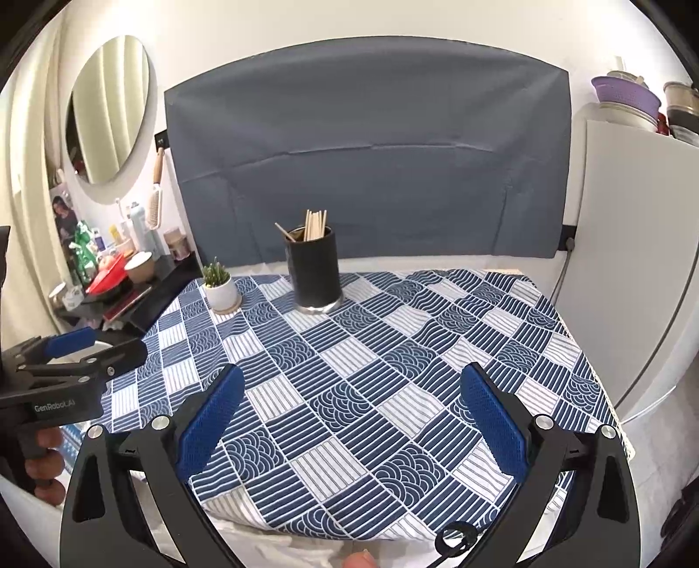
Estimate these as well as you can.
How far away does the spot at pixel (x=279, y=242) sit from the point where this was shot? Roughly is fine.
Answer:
Depth: 75cm.
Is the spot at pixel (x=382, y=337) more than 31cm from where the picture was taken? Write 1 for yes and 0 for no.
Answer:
1
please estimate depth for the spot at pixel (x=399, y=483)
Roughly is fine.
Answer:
Depth: 27cm.
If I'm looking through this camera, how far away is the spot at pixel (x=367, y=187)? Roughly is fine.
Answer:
Approximately 65cm.
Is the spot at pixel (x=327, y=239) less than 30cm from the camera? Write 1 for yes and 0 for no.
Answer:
0
